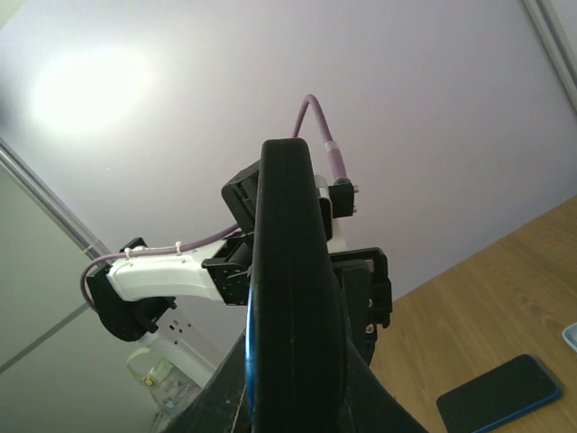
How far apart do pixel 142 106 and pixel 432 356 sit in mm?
731

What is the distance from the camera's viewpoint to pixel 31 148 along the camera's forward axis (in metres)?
0.776

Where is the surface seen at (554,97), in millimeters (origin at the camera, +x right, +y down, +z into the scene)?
(514, -234, 680)

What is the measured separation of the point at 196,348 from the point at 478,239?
0.631 m

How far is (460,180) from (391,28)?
0.336 meters

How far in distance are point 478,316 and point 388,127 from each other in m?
0.390

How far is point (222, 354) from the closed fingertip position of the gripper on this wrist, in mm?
525

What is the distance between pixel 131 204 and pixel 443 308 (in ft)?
2.293

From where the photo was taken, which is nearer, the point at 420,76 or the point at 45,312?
the point at 420,76

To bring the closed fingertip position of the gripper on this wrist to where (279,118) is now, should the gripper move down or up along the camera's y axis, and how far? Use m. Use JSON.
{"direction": "up", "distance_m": 0.236}

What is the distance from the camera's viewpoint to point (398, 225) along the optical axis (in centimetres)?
78.3

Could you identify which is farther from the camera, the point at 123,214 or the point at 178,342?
the point at 123,214

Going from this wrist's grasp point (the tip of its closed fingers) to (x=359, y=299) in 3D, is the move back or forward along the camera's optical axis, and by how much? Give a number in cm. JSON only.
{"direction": "forward", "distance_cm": 12.5}

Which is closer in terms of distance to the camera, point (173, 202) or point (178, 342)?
point (178, 342)

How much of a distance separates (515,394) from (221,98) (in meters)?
0.690

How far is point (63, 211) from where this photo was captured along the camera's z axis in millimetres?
811

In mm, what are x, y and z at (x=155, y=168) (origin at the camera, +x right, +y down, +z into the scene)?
(-296, -109, 774)

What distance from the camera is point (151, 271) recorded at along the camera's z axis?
0.435 m

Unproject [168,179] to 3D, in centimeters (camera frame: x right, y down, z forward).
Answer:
(-27.0, -8.4, 78.1)

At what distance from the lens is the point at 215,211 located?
2.621 ft

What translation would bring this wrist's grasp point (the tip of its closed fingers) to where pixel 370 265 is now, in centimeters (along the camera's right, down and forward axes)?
(5.7, 0.1, 15.6)

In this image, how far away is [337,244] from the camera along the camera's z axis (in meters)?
0.304

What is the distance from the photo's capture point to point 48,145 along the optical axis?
772 mm

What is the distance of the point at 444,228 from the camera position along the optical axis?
2.552 ft

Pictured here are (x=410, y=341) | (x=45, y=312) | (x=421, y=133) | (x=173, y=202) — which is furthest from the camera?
(x=45, y=312)

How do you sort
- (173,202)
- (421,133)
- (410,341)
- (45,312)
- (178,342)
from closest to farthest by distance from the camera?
(178,342), (410,341), (421,133), (173,202), (45,312)

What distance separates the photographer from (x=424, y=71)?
2.224ft
